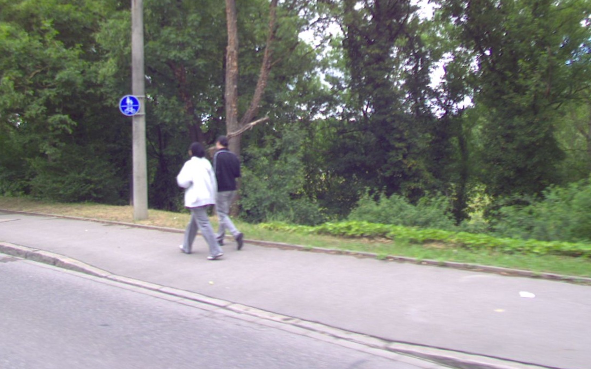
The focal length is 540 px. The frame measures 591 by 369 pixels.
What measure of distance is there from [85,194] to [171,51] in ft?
16.0

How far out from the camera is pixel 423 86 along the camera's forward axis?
948 inches

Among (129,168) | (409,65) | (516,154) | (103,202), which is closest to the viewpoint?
(103,202)

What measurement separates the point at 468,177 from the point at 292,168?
19.8 metres

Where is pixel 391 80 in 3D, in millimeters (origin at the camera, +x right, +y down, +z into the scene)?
(3643, -3838, 20325)

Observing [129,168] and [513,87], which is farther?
[129,168]

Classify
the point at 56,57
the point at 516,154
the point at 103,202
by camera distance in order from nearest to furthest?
1. the point at 56,57
2. the point at 103,202
3. the point at 516,154

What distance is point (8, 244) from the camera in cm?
997

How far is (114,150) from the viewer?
90.2 ft

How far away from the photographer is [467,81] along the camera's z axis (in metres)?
27.2

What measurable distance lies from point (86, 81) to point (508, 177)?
15.7 m

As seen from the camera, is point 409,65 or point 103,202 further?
point 409,65

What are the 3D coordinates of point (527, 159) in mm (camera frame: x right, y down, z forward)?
(8738, -934, 20582)

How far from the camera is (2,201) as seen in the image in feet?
65.7

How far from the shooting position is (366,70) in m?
20.3

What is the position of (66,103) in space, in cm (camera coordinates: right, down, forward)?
(-658, -226, 1502)

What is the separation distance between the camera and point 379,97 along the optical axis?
1988 centimetres

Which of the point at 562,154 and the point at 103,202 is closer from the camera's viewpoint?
the point at 103,202

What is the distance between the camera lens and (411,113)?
19974 mm

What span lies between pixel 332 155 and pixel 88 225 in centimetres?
1375

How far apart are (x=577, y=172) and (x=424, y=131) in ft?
27.8

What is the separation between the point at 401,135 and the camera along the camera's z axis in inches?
801

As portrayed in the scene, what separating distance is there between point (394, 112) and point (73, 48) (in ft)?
37.4
